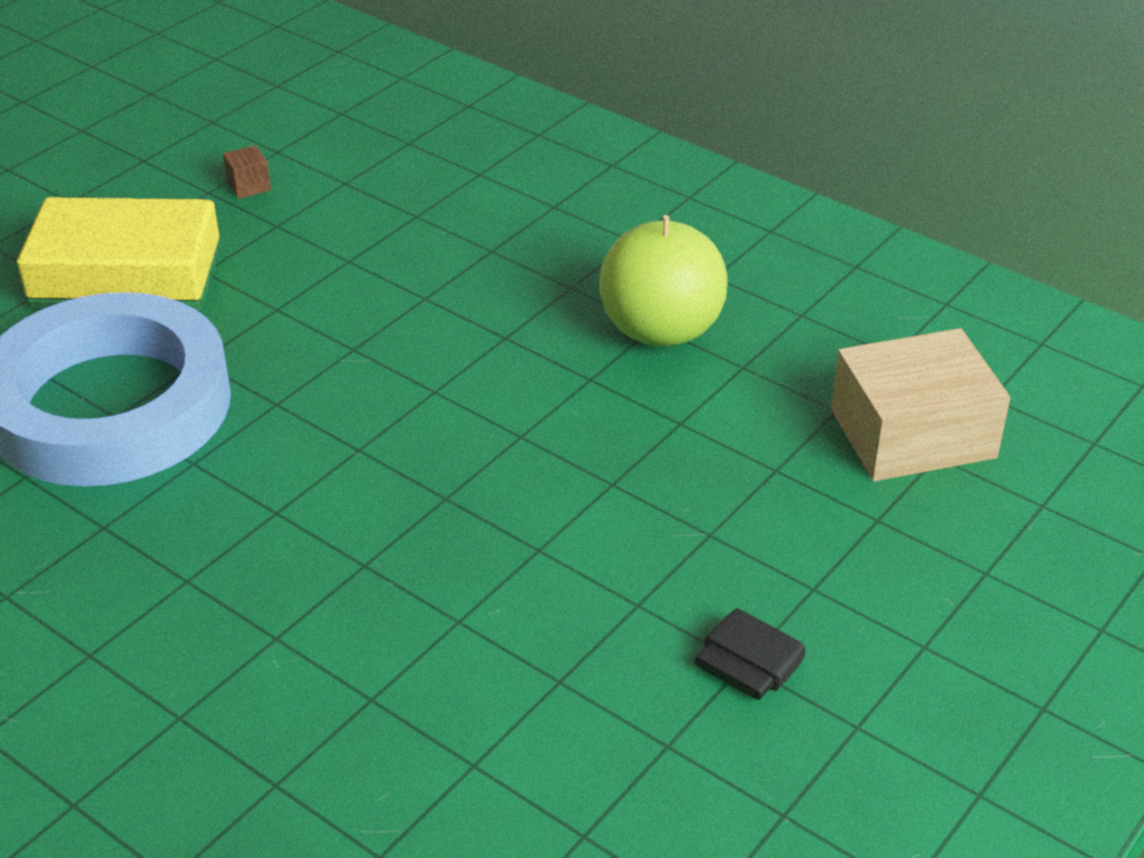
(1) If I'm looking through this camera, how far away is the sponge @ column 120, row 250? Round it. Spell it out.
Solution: Eighty-six centimetres
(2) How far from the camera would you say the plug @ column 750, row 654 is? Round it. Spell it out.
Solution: Sixty-nine centimetres
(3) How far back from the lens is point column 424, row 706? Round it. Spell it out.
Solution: Sixty-eight centimetres
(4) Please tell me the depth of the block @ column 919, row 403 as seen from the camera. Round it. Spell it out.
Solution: Seventy-six centimetres
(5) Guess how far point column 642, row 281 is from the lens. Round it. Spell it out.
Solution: Eighty-one centimetres
